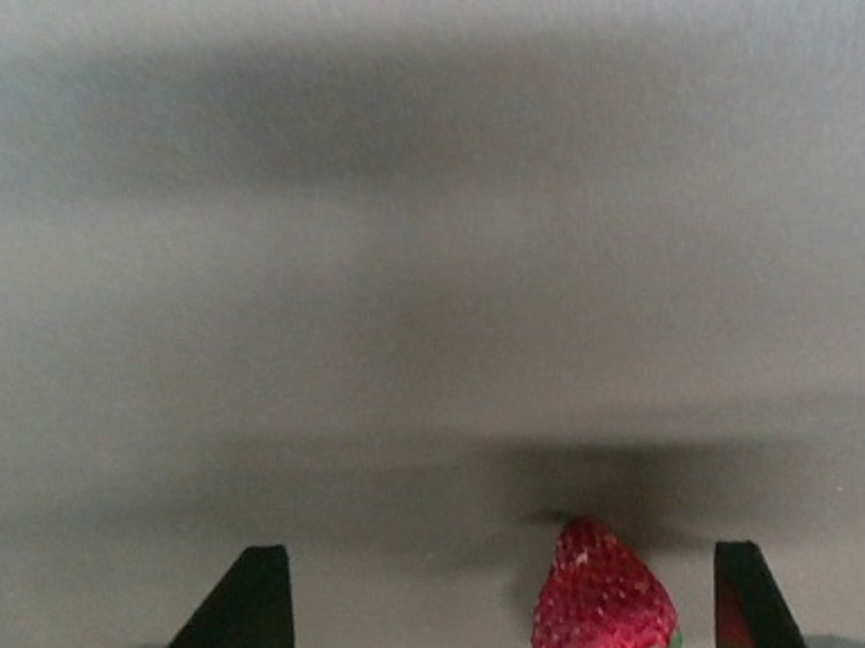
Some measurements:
> Left/right offset of the strawberry at pixel 608,640 with respect to the end effector?
19 millimetres to the right.
